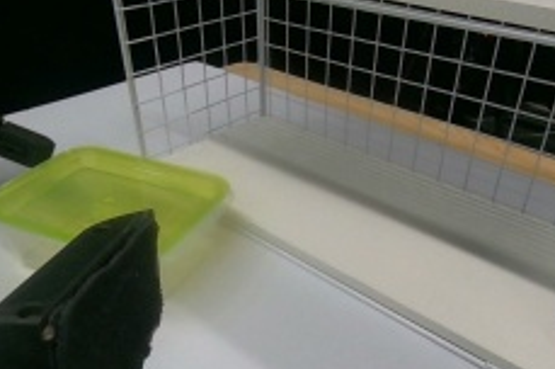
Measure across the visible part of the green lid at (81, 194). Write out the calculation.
True span ≈ 14.9 cm
Opposite edges: (7, 184), (213, 213)
Span in the image = √((213 - 7)² + (213 - 184)²) = 208 px
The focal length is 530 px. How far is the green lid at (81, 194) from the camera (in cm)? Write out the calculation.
Distance from the camera = focal length · true span / span in the image = 530 · 14.9 / 208 = 38.0 cm
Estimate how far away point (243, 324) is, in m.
0.34
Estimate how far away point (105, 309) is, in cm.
7.4
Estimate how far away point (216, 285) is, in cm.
36.6
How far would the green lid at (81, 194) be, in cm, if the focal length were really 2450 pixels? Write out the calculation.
Distance from the camera = focal length · true span / span in the image = 2450 · 14.9 / 208 = 175.5 cm
